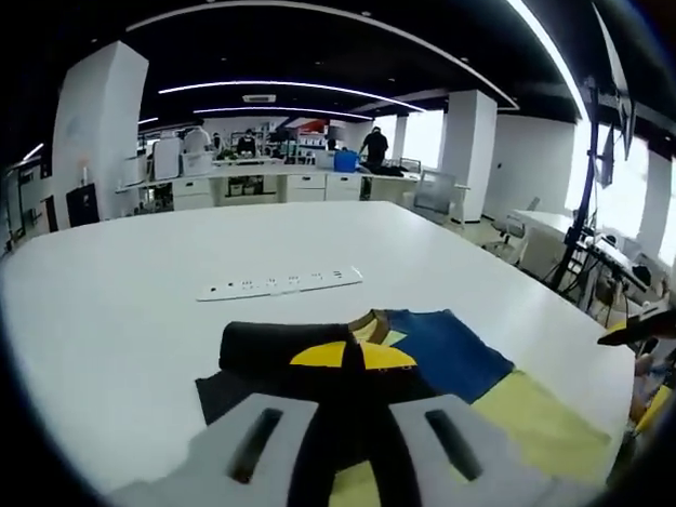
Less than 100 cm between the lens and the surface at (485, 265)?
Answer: Yes.
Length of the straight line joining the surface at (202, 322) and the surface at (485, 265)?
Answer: About 62.9 cm.
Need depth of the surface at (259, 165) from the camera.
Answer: About 267.6 cm.
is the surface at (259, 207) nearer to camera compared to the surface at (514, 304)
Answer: No.
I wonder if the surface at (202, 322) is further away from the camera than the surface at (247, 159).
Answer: No.
